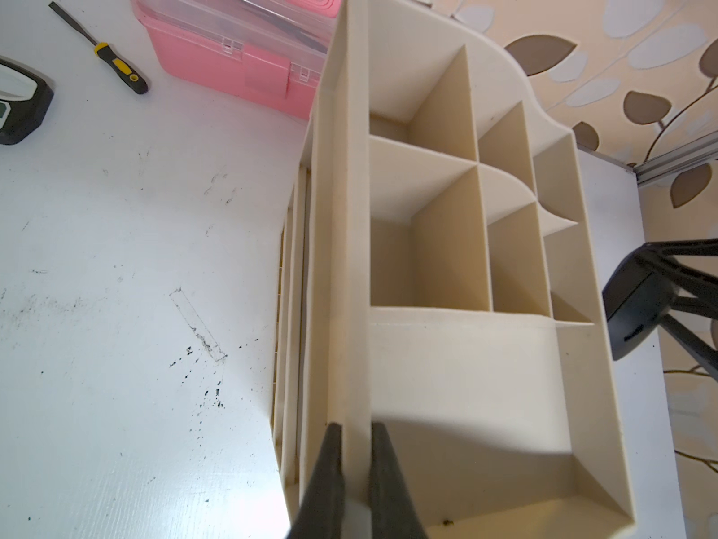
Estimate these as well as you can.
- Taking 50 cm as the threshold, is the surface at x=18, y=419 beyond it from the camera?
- Nope.
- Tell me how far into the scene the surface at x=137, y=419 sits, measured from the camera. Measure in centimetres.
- 28.9 cm.
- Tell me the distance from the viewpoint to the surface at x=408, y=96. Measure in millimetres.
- 180 mm.
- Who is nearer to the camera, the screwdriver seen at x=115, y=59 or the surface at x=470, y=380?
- The surface at x=470, y=380.
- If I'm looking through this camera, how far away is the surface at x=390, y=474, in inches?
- 2.8 in.
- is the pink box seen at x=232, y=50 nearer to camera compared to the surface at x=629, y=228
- Yep.
